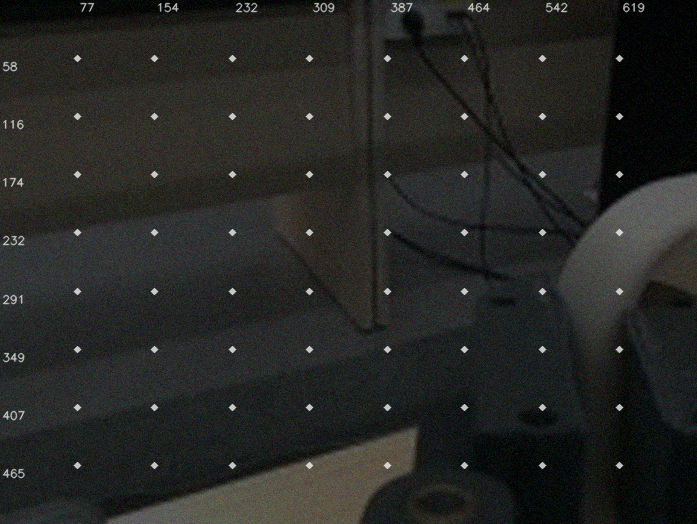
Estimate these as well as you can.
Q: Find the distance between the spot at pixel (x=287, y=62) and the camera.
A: 1.68 m
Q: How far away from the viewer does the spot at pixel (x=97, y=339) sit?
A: 2.03 m
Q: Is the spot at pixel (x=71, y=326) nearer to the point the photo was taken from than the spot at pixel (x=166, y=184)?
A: no
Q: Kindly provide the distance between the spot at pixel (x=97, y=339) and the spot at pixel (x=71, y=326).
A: 0.09 m
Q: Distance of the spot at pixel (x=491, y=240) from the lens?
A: 2.33 m
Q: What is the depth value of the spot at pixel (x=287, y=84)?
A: 1.70 m
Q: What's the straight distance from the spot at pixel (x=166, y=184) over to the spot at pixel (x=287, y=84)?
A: 0.27 m
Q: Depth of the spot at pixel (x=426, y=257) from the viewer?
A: 2.28 m
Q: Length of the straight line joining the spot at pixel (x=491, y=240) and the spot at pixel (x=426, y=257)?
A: 0.18 m
